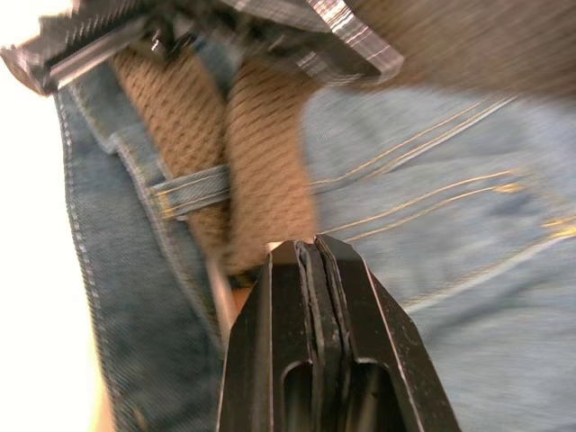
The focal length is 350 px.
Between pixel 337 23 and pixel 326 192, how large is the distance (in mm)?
90

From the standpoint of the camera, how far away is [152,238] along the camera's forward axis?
140 mm

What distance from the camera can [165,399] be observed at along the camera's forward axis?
12.1 centimetres

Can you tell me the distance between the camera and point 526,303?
0.151 meters

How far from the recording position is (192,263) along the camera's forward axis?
135mm

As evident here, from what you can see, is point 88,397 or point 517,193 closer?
point 88,397

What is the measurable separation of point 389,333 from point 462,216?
12.0 centimetres

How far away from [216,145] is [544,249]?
0.510 ft

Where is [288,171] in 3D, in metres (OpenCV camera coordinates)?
(0.000, -0.014, 0.123)

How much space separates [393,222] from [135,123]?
0.118m

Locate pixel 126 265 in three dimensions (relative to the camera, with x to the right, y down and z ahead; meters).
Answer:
(-0.062, 0.020, 0.137)

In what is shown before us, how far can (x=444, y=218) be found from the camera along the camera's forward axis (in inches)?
6.36

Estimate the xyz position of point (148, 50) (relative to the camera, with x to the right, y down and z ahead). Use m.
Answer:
(-0.049, -0.058, 0.127)

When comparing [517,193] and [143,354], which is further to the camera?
[517,193]

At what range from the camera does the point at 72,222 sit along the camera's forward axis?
0.145 meters

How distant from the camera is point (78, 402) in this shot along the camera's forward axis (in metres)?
0.129

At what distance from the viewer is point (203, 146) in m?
0.135

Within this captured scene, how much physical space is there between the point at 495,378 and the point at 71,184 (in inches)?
7.47

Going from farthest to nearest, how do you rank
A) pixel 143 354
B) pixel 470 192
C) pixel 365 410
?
1. pixel 470 192
2. pixel 143 354
3. pixel 365 410

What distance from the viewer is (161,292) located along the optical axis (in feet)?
0.438

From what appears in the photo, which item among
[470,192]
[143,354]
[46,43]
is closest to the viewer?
[46,43]

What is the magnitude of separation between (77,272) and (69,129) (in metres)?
0.063
